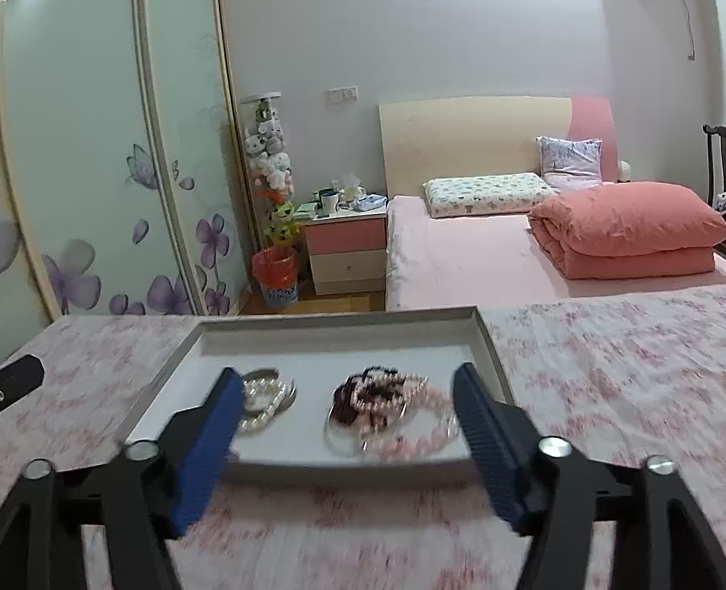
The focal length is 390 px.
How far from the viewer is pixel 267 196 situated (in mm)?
2200

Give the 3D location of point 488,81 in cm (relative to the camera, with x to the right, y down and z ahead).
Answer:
(75.0, -123.5, 195.2)

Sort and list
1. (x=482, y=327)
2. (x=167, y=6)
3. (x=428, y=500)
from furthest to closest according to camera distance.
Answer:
(x=167, y=6) > (x=482, y=327) > (x=428, y=500)

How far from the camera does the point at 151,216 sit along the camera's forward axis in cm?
142.0

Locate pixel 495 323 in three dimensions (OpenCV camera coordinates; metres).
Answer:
(0.156, 0.035, 0.442)

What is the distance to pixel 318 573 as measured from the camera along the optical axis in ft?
0.65

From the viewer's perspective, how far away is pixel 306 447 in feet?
0.99

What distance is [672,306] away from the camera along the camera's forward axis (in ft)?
1.31

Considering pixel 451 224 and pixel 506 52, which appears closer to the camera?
pixel 451 224

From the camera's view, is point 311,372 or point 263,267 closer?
point 311,372

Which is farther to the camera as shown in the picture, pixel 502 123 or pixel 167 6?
pixel 502 123

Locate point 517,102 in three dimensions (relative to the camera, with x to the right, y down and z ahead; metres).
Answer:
(0.913, -1.103, 1.941)

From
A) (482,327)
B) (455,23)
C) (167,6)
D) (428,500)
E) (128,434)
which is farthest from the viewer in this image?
(455,23)

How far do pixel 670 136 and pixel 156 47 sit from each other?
10.281ft

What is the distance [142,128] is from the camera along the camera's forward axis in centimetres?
131.3

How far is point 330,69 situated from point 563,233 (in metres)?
1.63

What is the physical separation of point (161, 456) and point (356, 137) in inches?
90.97

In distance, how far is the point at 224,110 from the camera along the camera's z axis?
2.02 meters

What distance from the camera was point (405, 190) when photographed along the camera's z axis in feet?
7.24

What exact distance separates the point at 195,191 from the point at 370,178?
3.392 feet

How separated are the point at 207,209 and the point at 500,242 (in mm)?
1416

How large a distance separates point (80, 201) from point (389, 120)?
1.67 m

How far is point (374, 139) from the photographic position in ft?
7.11
